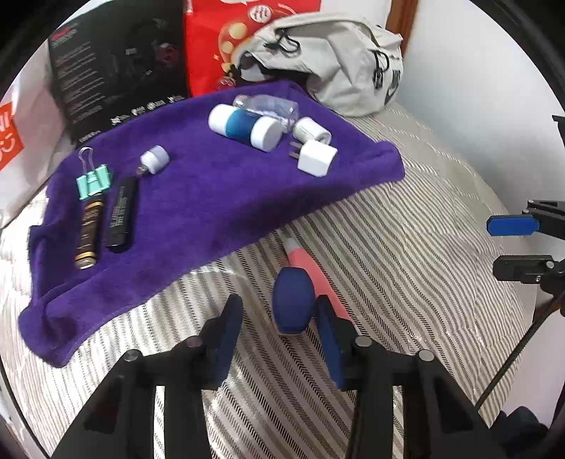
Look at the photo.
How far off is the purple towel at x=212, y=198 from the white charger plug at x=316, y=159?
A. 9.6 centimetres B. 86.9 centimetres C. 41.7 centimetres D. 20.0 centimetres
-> A
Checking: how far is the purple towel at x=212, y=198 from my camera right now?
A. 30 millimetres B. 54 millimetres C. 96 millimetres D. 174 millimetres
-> D
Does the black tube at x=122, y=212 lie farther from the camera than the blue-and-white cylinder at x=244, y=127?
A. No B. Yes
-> A
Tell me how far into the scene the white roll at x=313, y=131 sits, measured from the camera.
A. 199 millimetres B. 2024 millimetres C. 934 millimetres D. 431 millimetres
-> A
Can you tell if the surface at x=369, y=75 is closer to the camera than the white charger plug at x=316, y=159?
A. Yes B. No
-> B
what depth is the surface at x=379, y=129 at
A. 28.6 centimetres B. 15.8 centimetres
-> A
